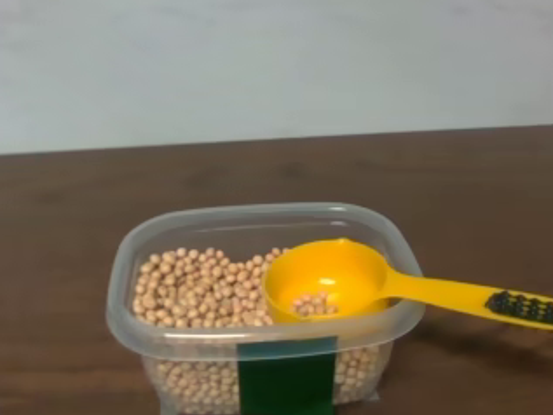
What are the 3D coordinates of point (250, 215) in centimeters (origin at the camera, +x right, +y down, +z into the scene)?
(-1.6, 0.5, 34.1)

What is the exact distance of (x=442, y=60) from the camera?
0.602m

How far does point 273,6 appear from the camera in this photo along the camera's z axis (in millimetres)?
555

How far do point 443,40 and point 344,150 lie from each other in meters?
0.152

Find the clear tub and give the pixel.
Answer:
(264, 311)

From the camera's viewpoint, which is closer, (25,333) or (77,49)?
(25,333)

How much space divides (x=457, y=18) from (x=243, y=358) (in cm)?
46.5

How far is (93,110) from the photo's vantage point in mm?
585

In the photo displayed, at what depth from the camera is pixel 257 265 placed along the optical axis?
33.8 centimetres

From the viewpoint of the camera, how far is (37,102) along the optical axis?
573 mm

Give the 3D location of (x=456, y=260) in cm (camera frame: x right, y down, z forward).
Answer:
(13.3, 4.0, 42.1)

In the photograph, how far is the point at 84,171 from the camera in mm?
558

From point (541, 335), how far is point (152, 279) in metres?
0.239

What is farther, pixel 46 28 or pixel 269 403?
pixel 46 28

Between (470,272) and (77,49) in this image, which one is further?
(77,49)

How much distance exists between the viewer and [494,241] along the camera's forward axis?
0.445 metres

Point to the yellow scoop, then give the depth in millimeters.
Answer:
(386, 285), 279 millimeters

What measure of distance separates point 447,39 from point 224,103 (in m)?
0.240

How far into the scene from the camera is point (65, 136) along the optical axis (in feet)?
1.952
